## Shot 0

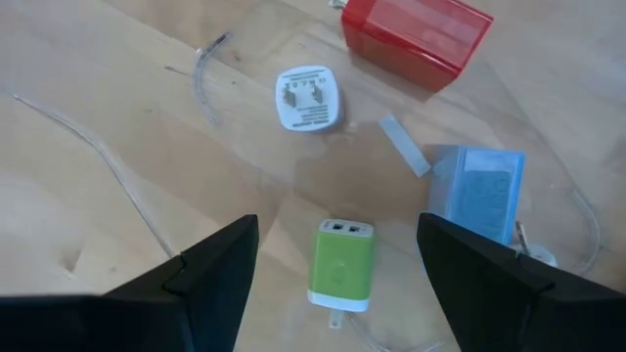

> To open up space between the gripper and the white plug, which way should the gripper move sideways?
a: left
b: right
b
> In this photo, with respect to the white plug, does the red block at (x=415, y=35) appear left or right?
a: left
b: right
b
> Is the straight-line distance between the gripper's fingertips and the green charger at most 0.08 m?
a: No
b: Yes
b
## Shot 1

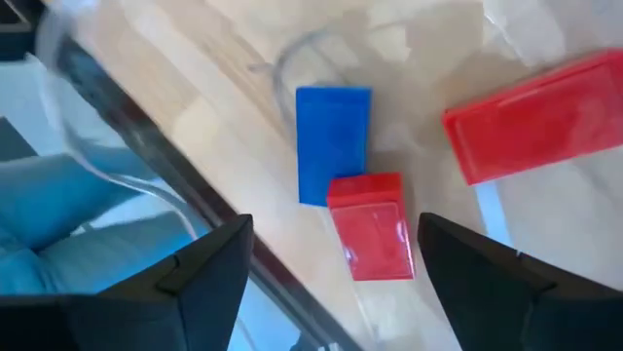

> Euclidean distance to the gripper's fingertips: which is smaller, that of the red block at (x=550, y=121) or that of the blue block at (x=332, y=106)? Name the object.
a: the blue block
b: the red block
a
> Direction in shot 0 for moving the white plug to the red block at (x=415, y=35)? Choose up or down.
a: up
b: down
a
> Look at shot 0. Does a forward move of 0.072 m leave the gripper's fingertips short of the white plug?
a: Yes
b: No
b
